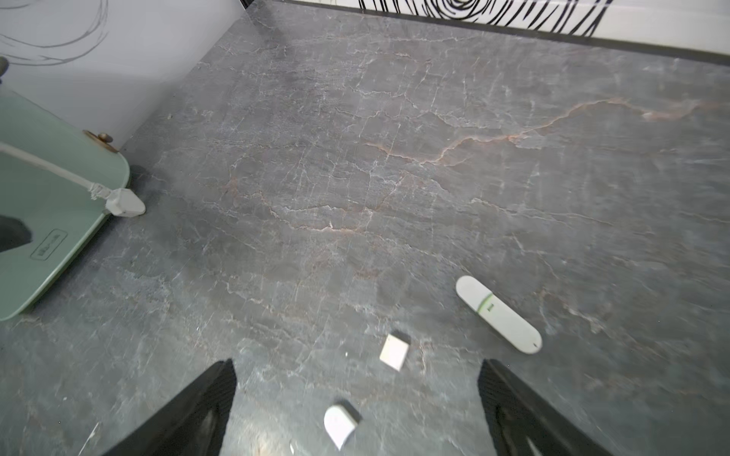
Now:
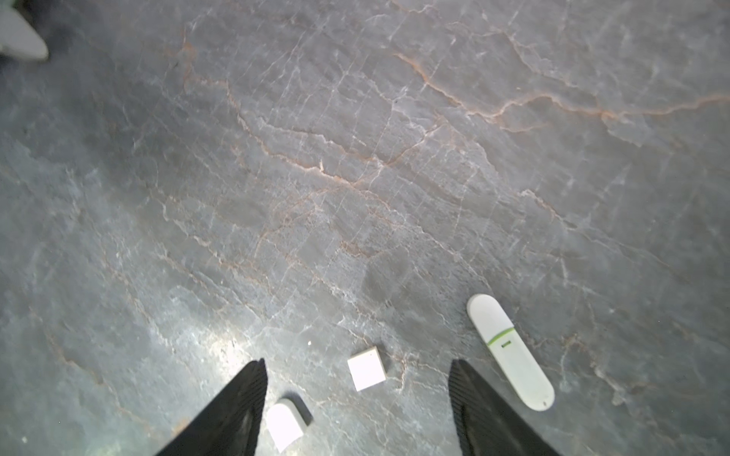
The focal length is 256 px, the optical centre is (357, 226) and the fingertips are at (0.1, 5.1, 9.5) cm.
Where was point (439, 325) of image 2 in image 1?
[440, 311]
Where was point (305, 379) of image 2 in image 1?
[348, 384]
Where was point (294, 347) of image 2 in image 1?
[335, 360]
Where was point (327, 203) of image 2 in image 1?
[340, 248]
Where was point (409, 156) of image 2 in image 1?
[388, 201]
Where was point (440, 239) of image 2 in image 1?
[424, 249]
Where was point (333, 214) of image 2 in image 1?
[345, 254]
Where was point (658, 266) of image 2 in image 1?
[585, 221]
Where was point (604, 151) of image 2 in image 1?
[518, 159]
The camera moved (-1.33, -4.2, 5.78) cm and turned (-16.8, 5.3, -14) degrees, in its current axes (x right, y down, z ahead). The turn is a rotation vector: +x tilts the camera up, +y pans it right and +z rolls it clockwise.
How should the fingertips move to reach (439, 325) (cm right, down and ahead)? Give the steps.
Same point in image 1: (440, 311)
Lens distortion: small
Without the rotation = (440, 311) rotated by (16.8, -5.3, 14) degrees = (398, 246)
Disparity in y = 246 - 325 = -79 px
Pixels from centre = 246 - 226 = 20 px
Depth = (focal length × move down - pixels from centre × move ahead) / disparity = (256 × (-4.2) - 20 × 5.78) / (-79) = (-1075.2 - 115.6) / (-79) = -1190.8 / (-79) = 15.1 cm
Right of the camera ≈ 4.9 cm
Down from the camera ≈ 5.5 cm
From the fingertips = (right, down, depth) - fingertips = (4.9, 5.5, 15.1) - (0.1, 5.1, 9.5) = (4.8, 0.4, 5.6) cm
Between the fingers? no
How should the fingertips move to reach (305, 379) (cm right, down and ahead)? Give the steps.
Same point in image 1: (348, 384)
Lens distortion: small
Without the rotation = (348, 384) rotated by (16.8, -5.3, 14) degrees = (301, 287)
Disparity in y = 287 - 379 = -92 px
Pixels from centre = 287 - 226 = 61 px
Depth = (focal length × move down - pixels from centre × move ahead) / disparity = (256 × (-4.2) - 61 × 5.78) / (-92) = (-1075.2 - 352.58) / (-92) = -1427.78 / (-92) = 15.5 cm
Right of the camera ≈ -3.2 cm
Down from the camera ≈ 8.7 cm
From the fingertips = (right, down, depth) - fingertips = (-3.2, 8.7, 15.5) - (0.1, 5.1, 9.5) = (-3.3, 3.6, 6.0) cm
Between the fingers? no
